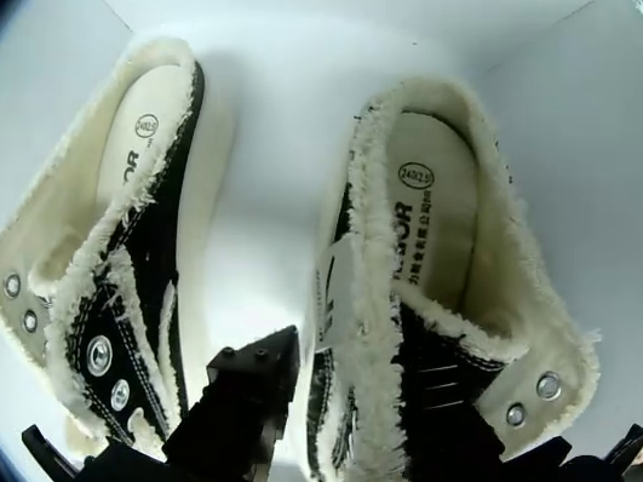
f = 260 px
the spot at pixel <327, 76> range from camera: 4.8 in
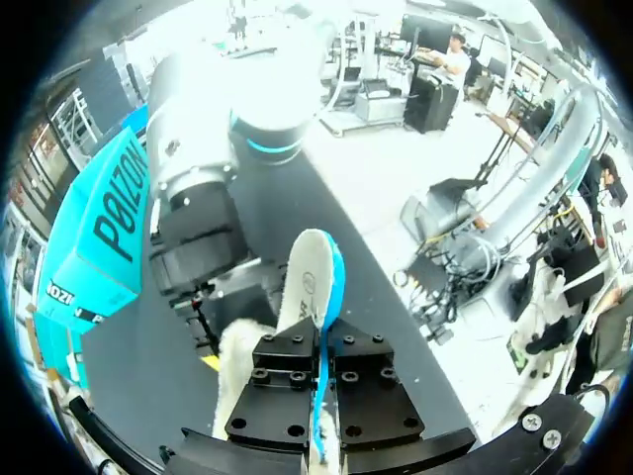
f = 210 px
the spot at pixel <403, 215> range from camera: 38.7 in
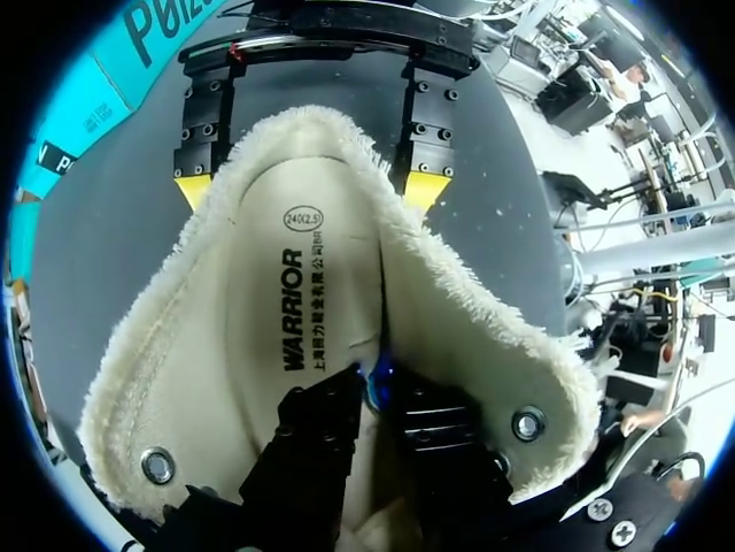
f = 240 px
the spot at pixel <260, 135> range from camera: 2.9 in
